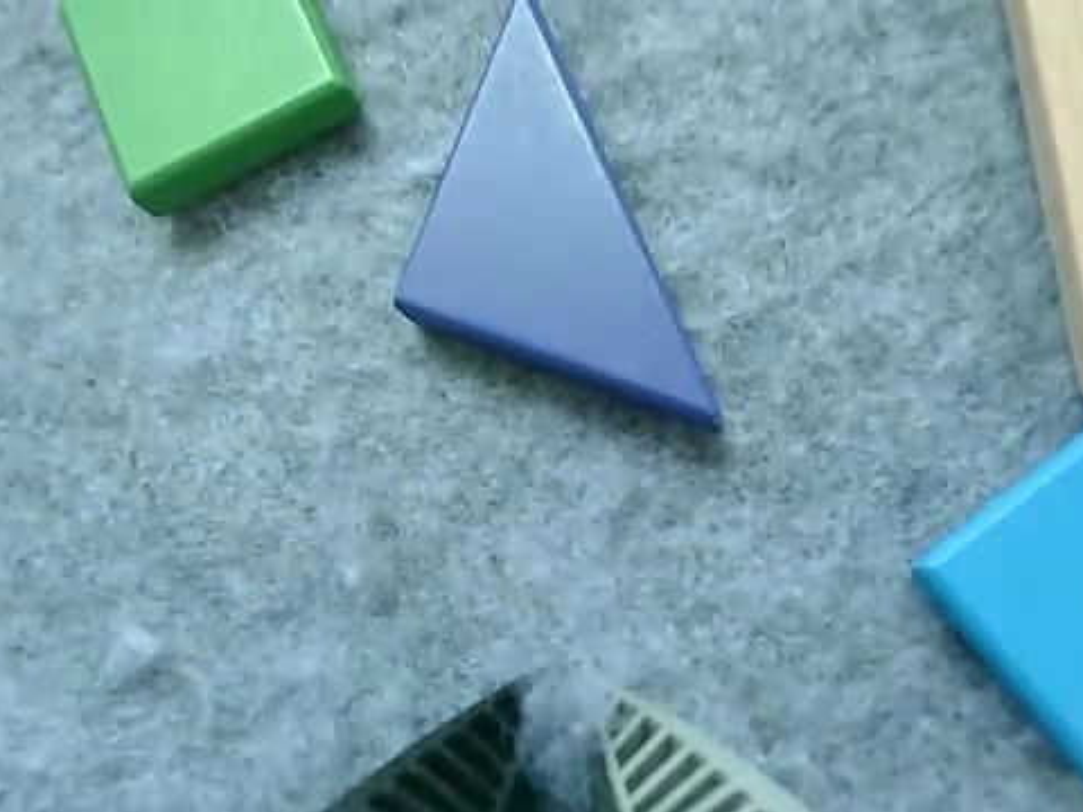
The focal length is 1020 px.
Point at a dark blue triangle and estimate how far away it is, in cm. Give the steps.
Pixel: (547, 235)
Edges: (403, 310), (625, 210)
Apparent span = sqrt((625 - 403)**2 + (310 - 210)**2) = 243 px
Physical span ~ 3.2 cm
Distance from the camera = focal length * physical span / apparent span = 1020 * 3.2 / 243 = 13.4 cm
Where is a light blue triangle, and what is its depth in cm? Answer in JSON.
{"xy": [1057, 574], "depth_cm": 11.7}
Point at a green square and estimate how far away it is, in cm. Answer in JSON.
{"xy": [208, 77], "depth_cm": 14.2}
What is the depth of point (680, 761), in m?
0.108
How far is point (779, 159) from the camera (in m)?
0.136
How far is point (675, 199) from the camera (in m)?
0.138
